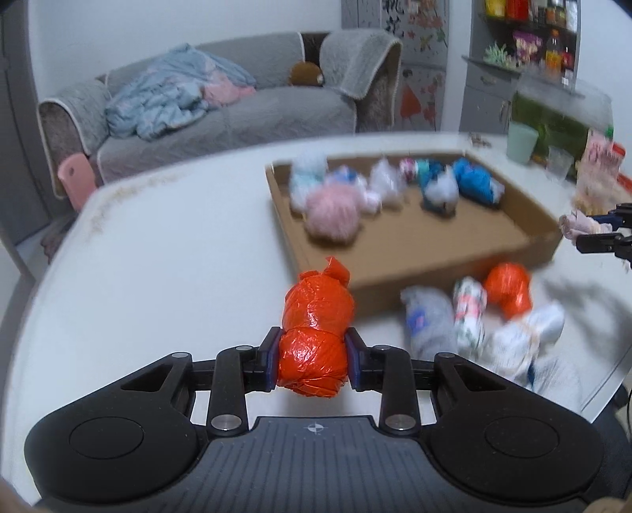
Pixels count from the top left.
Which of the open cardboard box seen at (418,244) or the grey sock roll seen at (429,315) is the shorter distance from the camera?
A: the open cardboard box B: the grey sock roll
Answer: B
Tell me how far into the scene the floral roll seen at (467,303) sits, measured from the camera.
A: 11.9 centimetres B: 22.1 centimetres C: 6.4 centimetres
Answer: B
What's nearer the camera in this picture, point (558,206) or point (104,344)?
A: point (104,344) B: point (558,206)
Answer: A
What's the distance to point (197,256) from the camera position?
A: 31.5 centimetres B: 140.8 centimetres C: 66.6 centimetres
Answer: A
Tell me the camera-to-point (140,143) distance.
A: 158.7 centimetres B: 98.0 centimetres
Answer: B
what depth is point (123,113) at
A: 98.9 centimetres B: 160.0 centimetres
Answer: A
